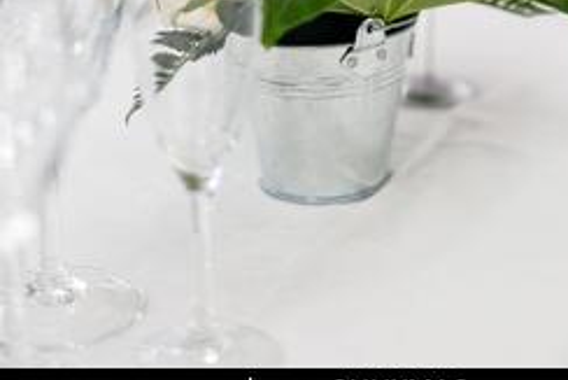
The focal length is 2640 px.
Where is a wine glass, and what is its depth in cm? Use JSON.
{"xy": [66, 283], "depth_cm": 128.2}
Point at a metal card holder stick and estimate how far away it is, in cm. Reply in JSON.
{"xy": [429, 75], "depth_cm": 156.4}
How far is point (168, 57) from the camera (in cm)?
119.4
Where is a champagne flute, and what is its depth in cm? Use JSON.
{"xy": [196, 85], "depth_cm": 119.2}
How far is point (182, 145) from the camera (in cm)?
119.1
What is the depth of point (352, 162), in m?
1.36
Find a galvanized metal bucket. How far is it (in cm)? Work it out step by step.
Location: (331, 115)
Edge pixels: (285, 199), (380, 24)
Span in pixels = √((380 − 285)² + (199 − 24)²) = 199 px
Physical span ≈ 10.1 cm
Depth = focal length × physical span / span in pixels = 2640 × 10.1 / 199 = 134.0 cm
